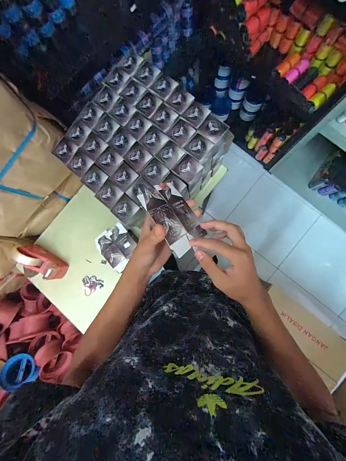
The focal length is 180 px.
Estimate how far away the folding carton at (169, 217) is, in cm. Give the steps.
Opposite edges: (144, 186), (188, 251)
Real size ~ 14.0 cm
Size in the image = sqrt((188 - 144)**2 + (251 - 186)**2) = 78 px
Depth = focal length * real size / size in the image = 180 * 14.0 / 78 = 32.3 cm
